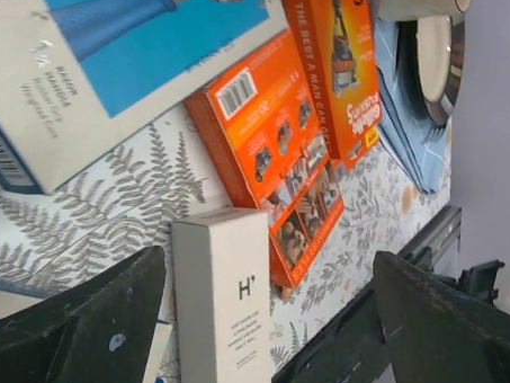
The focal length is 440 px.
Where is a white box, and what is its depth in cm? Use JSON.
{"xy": [221, 256], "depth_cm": 25.7}
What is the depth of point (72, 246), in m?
0.218
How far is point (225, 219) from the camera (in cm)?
26.6
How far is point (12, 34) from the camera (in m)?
0.154
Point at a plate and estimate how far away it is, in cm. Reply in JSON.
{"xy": [431, 53], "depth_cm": 60.9}
